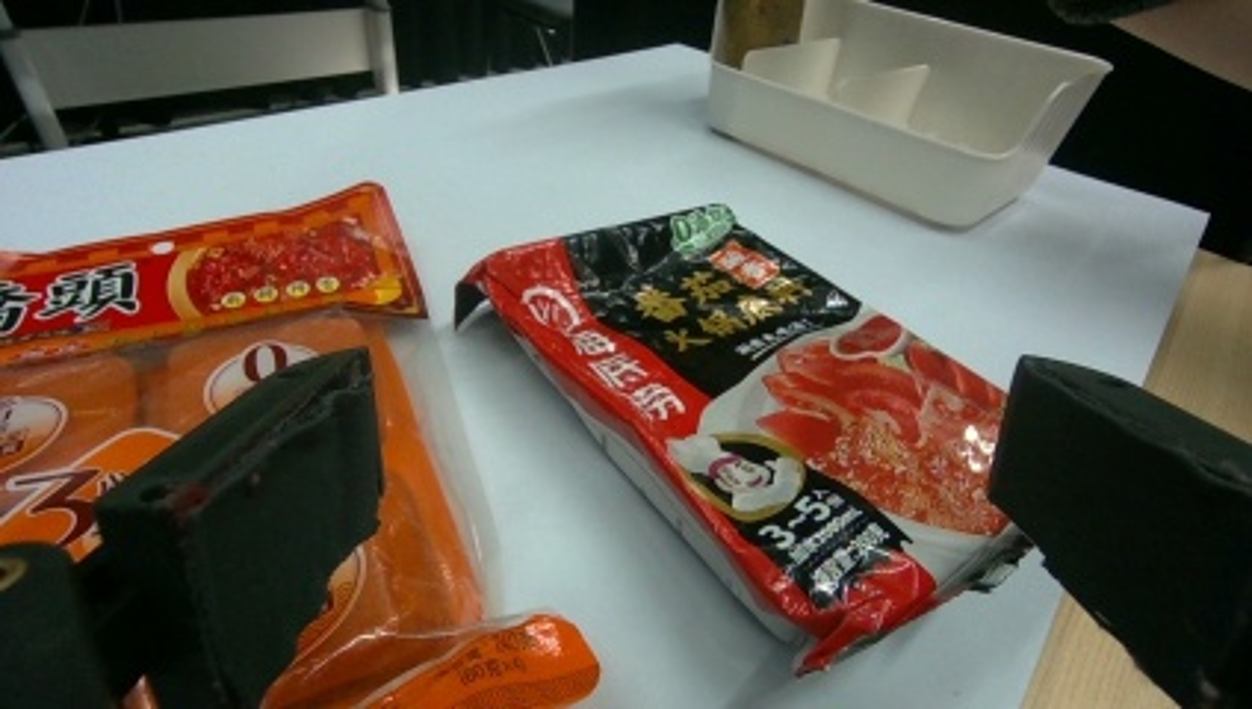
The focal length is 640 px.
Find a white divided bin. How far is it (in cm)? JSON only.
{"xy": [913, 104], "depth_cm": 49.0}
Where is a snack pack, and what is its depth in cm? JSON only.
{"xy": [798, 429], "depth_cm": 19.8}
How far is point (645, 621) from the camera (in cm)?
17.6
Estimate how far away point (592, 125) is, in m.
0.48
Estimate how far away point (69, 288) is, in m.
0.24
